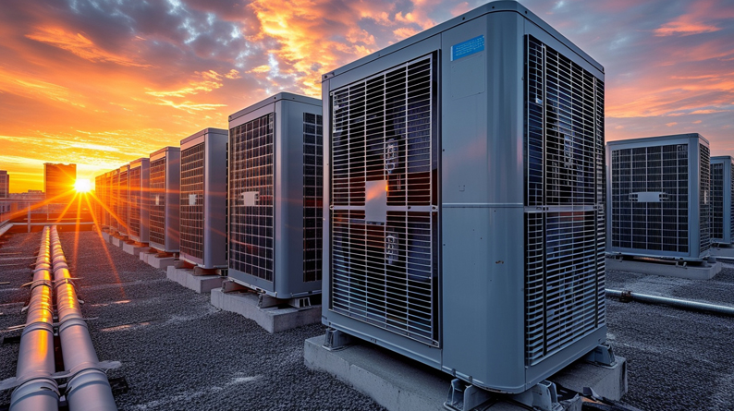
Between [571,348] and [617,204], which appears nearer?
[571,348]

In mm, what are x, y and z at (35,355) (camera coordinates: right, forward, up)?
(-3409, 3802, -1538)

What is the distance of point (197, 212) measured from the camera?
842 centimetres

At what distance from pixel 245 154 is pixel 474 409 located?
17.4 ft

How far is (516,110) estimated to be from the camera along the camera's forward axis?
254 cm

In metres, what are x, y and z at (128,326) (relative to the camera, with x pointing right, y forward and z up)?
(-3.77, 5.87, -1.91)

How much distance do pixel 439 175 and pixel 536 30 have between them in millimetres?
1294

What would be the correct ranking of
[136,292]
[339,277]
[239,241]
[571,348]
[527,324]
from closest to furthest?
[527,324]
[571,348]
[339,277]
[239,241]
[136,292]

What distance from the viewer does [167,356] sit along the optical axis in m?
4.63

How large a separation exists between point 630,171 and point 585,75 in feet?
28.3

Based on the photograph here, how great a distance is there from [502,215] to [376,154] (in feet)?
4.52

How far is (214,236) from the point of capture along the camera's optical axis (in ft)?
26.1

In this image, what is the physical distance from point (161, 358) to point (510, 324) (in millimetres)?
4200

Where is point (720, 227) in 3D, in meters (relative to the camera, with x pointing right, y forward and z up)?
(13.58, 14.51, -0.85)

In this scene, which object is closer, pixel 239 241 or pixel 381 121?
pixel 381 121

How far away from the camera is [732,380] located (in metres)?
3.99

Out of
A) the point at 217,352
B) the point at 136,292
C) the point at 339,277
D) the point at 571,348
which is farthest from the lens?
the point at 136,292

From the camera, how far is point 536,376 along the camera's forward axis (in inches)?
107

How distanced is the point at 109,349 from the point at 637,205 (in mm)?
12200

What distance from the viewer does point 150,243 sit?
1192cm

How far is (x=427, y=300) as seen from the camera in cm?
305

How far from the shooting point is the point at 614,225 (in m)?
10.7

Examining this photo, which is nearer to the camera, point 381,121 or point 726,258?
point 381,121
